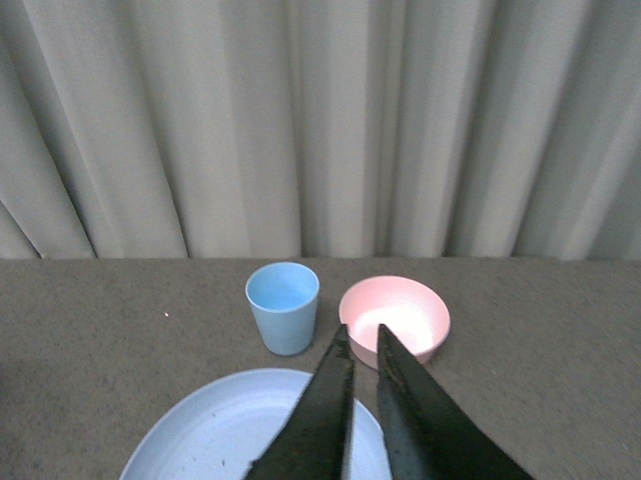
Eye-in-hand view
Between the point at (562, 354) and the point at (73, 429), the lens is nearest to the point at (73, 429).
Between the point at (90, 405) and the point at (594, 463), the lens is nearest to the point at (594, 463).
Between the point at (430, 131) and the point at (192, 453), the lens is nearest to the point at (192, 453).
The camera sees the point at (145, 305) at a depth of 0.521 m.
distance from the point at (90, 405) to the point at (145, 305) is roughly 0.147 m
